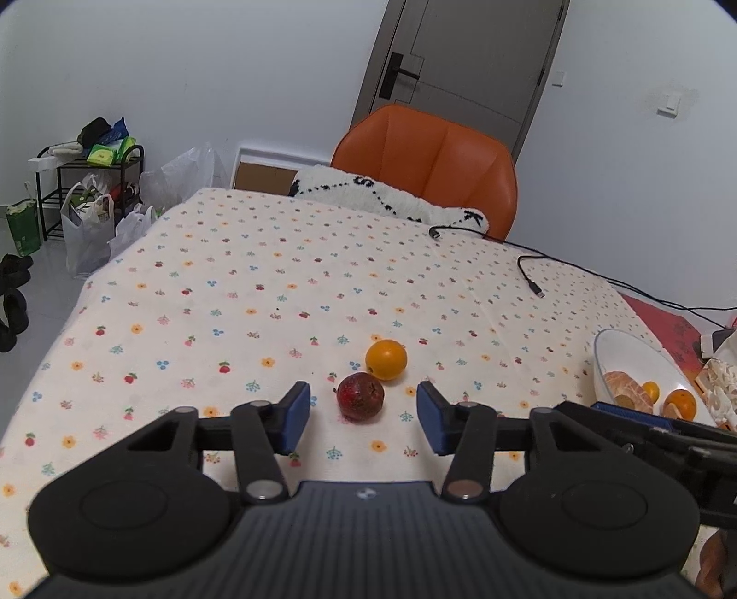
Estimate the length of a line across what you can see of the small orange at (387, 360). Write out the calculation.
Physical span ≈ 2.5 cm
Endpoints: (369, 348), (403, 370)
Span in the image = √((403 − 369)² + (370 − 348)²) = 40 px
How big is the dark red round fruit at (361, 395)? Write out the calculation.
Physical span ≈ 2.5 cm
Endpoints: (338, 405), (382, 387)
Span in the image = √((382 − 338)² + (405 − 387)²) = 48 px
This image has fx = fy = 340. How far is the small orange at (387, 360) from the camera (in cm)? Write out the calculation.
Distance = focal length × physical span / span in the image = 340 × 2.5 / 40 = 21.2 cm
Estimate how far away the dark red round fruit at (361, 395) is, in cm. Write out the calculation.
Distance = focal length × physical span / span in the image = 340 × 2.5 / 48 = 17.7 cm
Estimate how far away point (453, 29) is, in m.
1.176
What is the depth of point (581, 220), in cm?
115.8
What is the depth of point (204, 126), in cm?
133.1
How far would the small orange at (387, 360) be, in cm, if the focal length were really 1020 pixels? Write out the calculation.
Distance = focal length × physical span / span in the image = 1020 × 2.5 / 40 = 63.8 cm
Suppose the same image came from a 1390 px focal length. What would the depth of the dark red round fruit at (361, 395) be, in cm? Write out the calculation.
Distance = focal length × physical span / span in the image = 1390 × 2.5 / 48 = 72.4 cm
